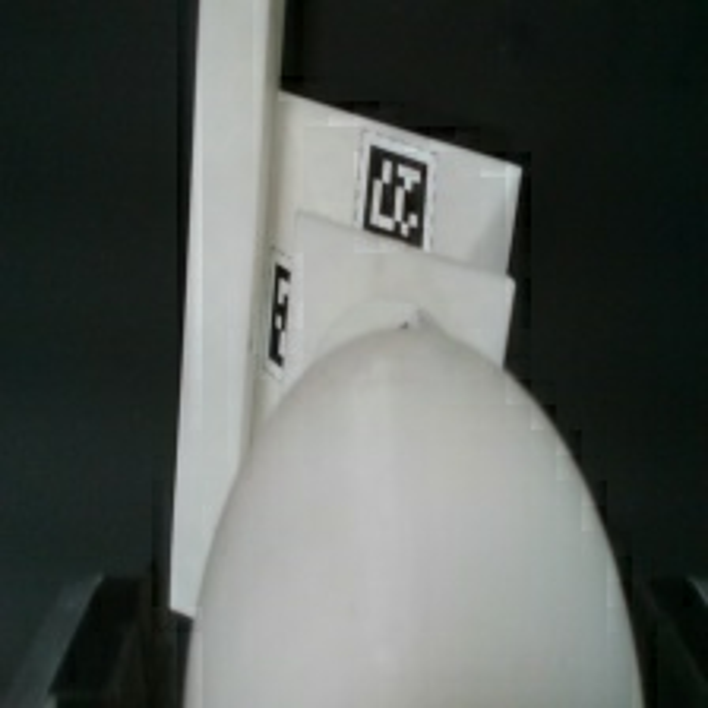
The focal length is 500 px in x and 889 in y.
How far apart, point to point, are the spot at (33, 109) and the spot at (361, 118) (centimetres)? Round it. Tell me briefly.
Looks like 12cm.
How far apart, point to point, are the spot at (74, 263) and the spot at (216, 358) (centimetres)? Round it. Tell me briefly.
Looks like 7cm.
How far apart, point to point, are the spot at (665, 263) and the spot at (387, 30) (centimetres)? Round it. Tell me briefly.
Looks like 11cm.
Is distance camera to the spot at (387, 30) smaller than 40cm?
Yes
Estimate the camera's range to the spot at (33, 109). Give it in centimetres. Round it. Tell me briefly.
18cm from the camera.
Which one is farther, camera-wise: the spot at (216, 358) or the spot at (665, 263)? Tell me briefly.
It's the spot at (665, 263).
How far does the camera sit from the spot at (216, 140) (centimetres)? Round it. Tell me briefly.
About 15cm from the camera.
